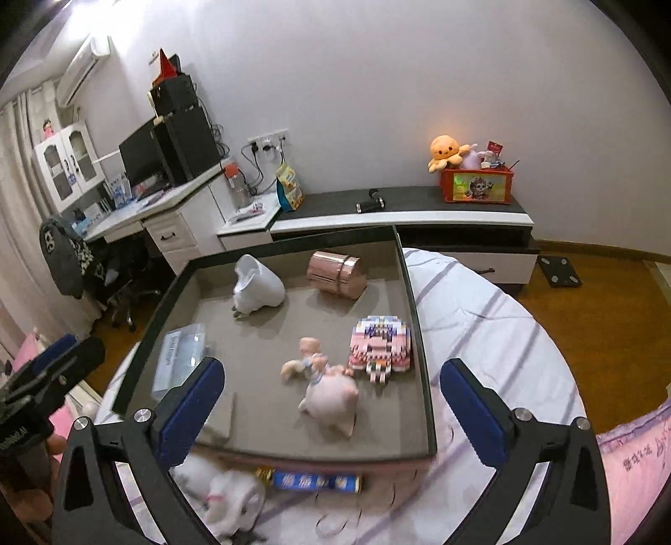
What depth does the camera see the surface at x=261, y=102 at, in millimetres? Return JSON. -> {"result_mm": 1022}
What depth does the camera see the surface at x=148, y=108 at, in millimetres? Return JSON. -> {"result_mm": 1056}
What depth does the camera see the surface at x=339, y=451 at, in millimetres? Return JSON. -> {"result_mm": 164}
What depth does the camera see the surface at x=266, y=385 at, in millimetres? Return JSON. -> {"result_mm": 219}
